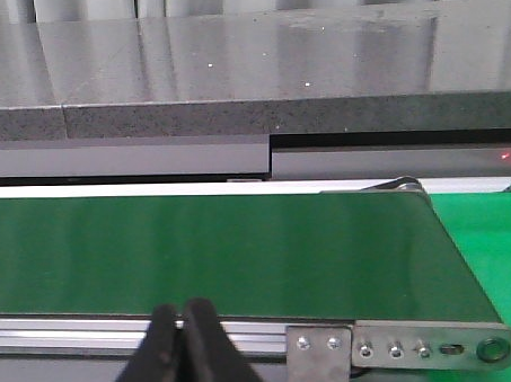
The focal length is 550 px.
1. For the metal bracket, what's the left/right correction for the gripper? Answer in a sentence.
To line the gripper up with the metal bracket, it needs to move 7.0cm right.
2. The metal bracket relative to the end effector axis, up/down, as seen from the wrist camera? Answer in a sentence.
Relative to where the jaws point in the wrist view, the metal bracket is 10.5cm down.
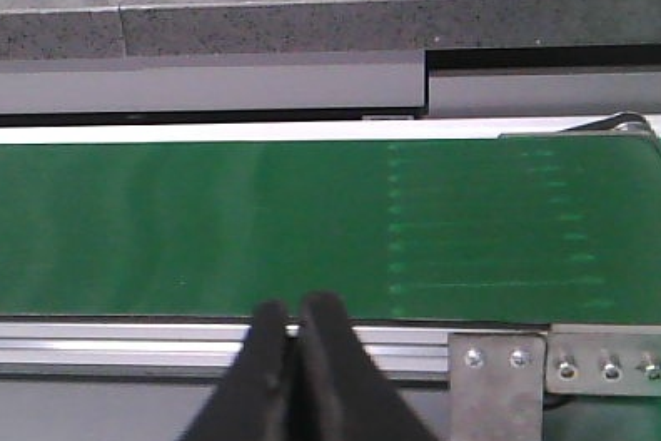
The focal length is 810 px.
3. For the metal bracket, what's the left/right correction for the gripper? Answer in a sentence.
To line the gripper up with the metal bracket, it needs to move 7.0cm right.
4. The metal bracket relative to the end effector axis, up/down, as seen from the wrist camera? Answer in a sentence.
Relative to where the jaws point in the wrist view, the metal bracket is 10.6cm down.
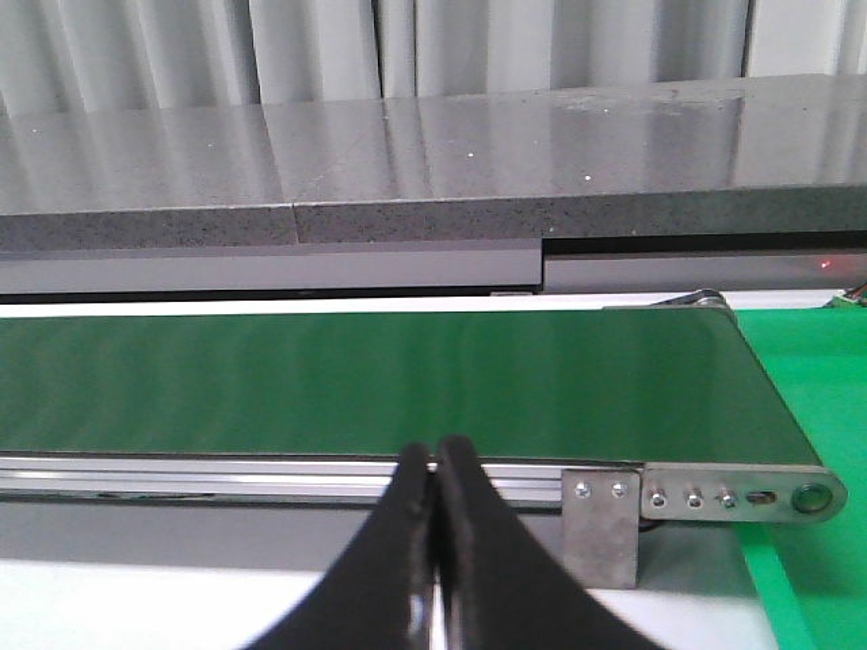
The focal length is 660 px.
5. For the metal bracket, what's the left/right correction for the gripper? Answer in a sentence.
To line the gripper up with the metal bracket, it needs to move 7.1cm right.
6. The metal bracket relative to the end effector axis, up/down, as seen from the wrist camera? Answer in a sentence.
Relative to where the jaws point in the wrist view, the metal bracket is 10.5cm down.
